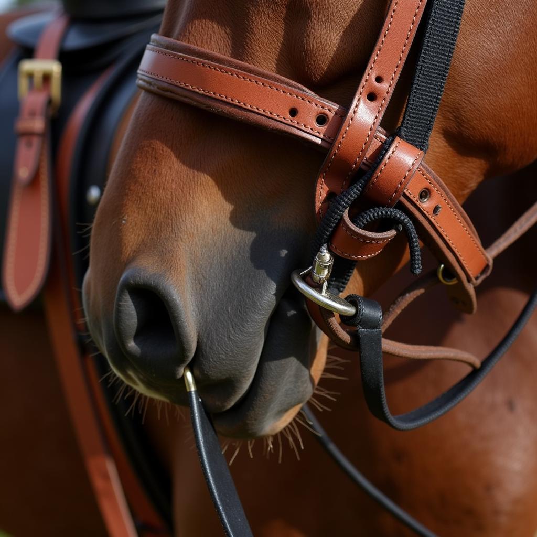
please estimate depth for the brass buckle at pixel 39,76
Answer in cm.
99.6 cm

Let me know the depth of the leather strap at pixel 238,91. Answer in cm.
60.5 cm

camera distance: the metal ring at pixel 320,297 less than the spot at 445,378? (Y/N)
Y

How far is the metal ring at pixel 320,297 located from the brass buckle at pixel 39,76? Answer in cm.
51.2 cm

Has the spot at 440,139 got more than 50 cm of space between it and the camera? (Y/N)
Y

